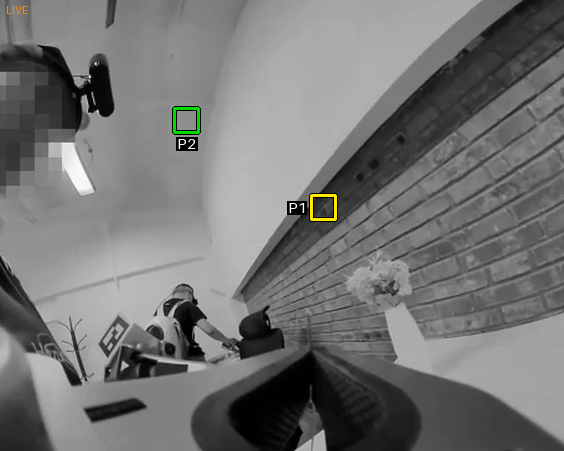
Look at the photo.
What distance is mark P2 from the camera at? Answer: 1.891 m from the camera.
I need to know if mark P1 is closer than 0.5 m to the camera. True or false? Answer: false
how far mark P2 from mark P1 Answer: Close to 1.939 m.
